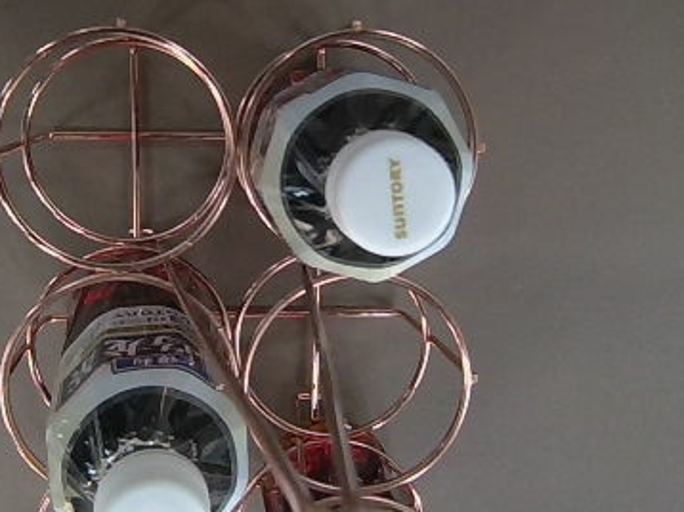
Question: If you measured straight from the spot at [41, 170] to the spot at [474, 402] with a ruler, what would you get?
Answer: ~24.6 cm

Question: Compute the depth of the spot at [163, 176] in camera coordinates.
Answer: Its depth is about 42.2 cm.

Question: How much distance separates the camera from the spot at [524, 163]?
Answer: The depth is 44.4 cm.

